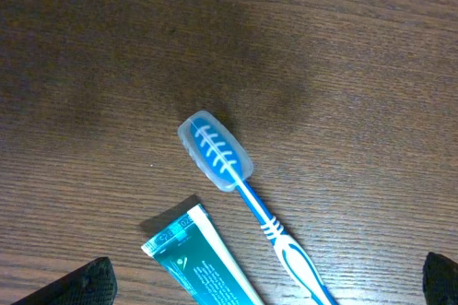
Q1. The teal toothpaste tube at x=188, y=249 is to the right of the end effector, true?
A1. No.

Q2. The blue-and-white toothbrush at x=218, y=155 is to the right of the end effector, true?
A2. No.

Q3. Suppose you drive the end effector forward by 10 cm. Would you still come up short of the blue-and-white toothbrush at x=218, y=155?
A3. No.

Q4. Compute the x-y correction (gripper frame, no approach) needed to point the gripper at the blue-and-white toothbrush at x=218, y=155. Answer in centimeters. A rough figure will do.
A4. 2 cm to the left, then 2 cm up.

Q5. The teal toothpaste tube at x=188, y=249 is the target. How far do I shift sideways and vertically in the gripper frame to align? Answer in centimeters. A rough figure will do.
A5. 3 cm to the left, then 3 cm down.

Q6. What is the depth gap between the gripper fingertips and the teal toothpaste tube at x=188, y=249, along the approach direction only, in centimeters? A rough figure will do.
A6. ~4 cm.

